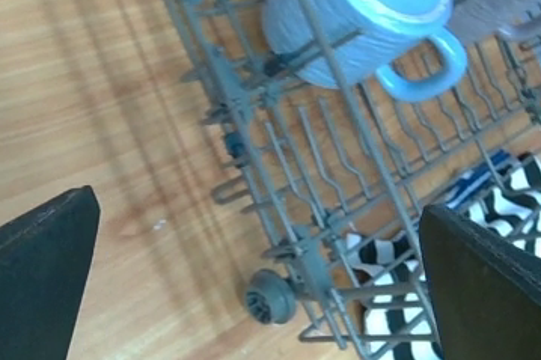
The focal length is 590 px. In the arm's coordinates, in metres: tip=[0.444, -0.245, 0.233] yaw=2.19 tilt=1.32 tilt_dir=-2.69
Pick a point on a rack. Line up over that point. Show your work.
Rack: at (329, 164)
Where the gripper would land: (45, 294)
Offset right in the picture ≈ 0.196 m
Offset up in the picture ≈ 0.117 m
Picture right, in the arm's axes = (cos(yaw), sin(yaw)) = (cos(2.19), sin(2.19)) = (-0.580, 0.814)
Picture up, in the arm's axes = (-sin(yaw), cos(yaw)) = (-0.814, -0.580)
Move = offset right × picture right + offset up × picture up = 0.196 × (-0.580, 0.814) + 0.117 × (-0.814, -0.580) = (-0.209, 0.092) m
Target = tip + move = (0.444, -0.245) + (-0.209, 0.092) = (0.235, -0.153) m
Distance to move = √((-0.209)² + 0.092²) = 0.228 m
Already lined up (within 0.02 m)? 0.228 ≥ 0.02, so no
